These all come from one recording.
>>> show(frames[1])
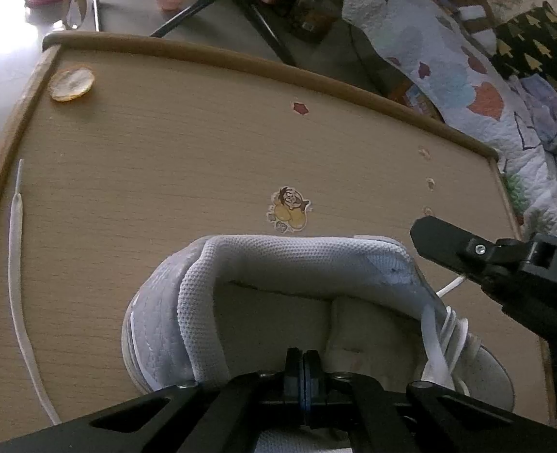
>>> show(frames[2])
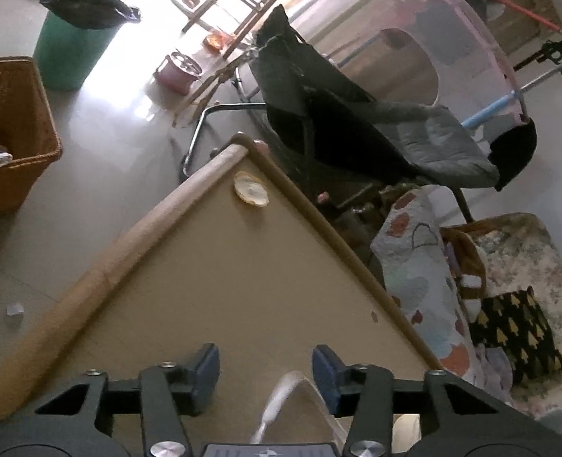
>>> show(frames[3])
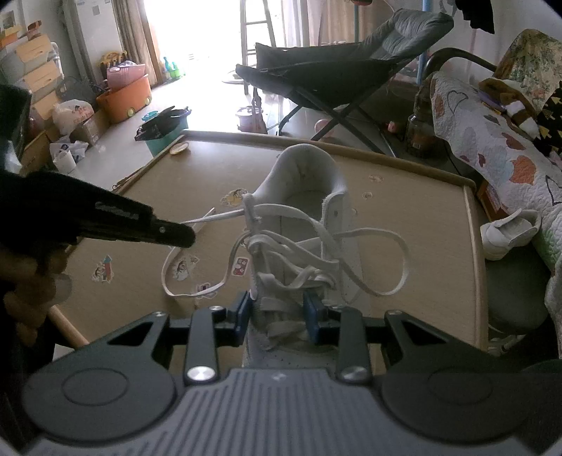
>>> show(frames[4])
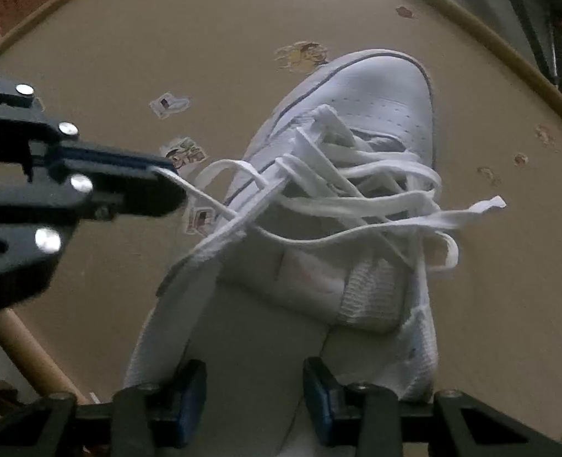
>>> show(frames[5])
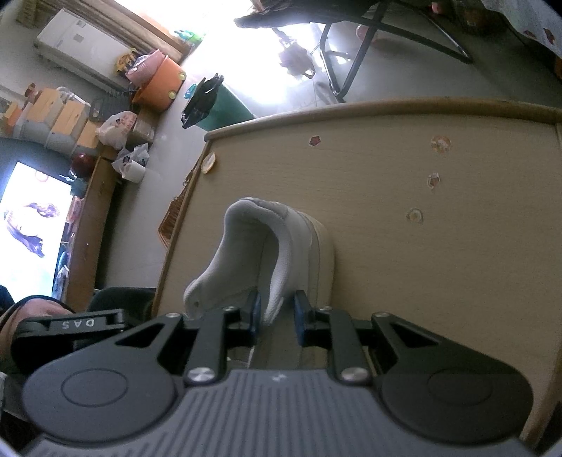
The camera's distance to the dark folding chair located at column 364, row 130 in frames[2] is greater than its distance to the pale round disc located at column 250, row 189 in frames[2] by 20.6 in.
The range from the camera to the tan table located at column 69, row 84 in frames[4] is 8.8 in.
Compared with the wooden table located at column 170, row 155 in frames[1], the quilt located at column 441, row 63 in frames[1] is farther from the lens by 22.4 in.
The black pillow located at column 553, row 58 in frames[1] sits 31.6 in from the camera.
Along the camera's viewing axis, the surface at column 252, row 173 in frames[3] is 13.1 in out.
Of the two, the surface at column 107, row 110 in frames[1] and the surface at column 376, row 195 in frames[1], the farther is the surface at column 376, row 195 in frames[1].
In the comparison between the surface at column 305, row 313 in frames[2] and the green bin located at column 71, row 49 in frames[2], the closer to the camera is the surface at column 305, row 313 in frames[2].
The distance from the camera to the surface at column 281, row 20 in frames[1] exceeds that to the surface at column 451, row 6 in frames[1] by 11.0 in.
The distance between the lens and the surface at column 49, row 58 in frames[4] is 9.1 in.
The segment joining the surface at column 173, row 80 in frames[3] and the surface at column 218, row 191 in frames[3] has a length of 122.3 in.
